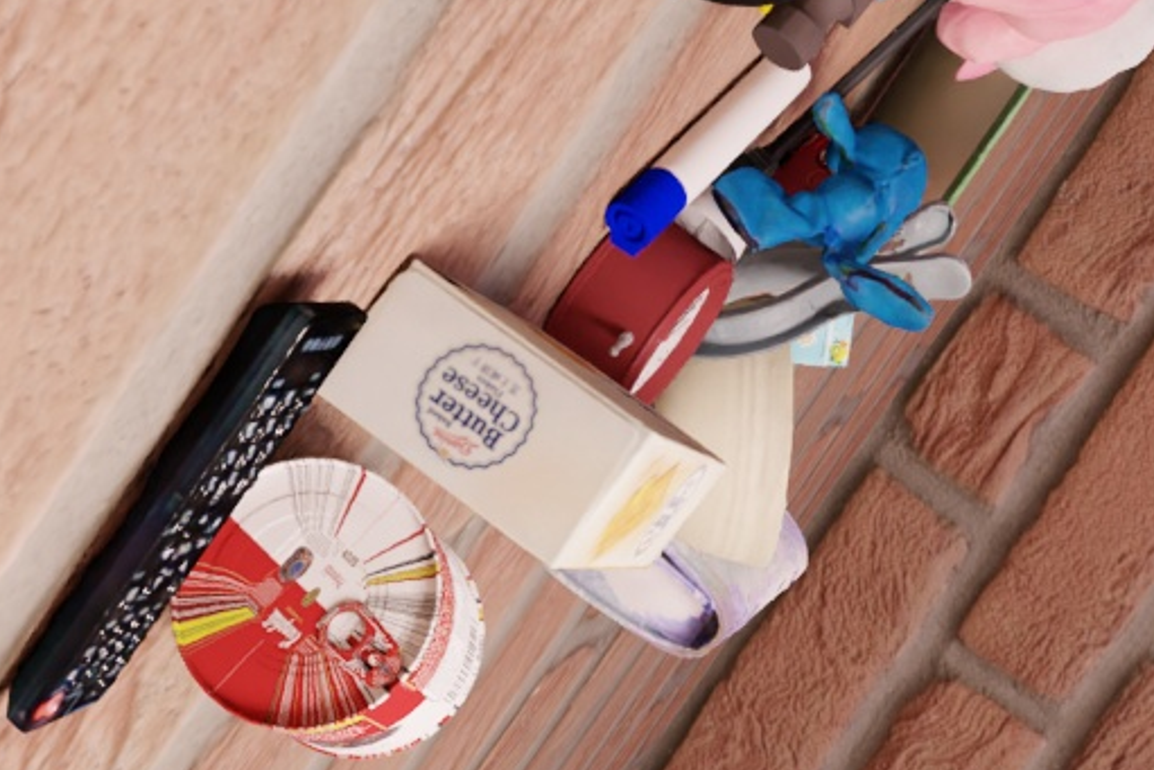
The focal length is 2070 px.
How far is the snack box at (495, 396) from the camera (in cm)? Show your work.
Endpoints: (364, 316), (670, 542)
True span ≈ 14.2 cm
Apparent span = √((670 − 364)² + (542 − 316)²) = 380 px
Depth = focal length × true span / apparent span = 2070 × 14.2 / 380 = 77.4 cm
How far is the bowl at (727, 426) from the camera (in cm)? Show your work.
Endpoints: (723, 356), (723, 561)
True span ≈ 11.2 cm
Apparent span = 561 − 356 = 205 px
Depth = focal length × true span / apparent span = 2070 × 11.2 / 205 = 113.1 cm
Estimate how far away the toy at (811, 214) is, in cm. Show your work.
Endpoints: (716, 189), (930, 305)
True span ≈ 11.6 cm
Apparent span = √((930 − 716)² + (305 − 189)²) = 243 px
Depth = focal length × true span / apparent span = 2070 × 11.6 / 243 = 98.8 cm
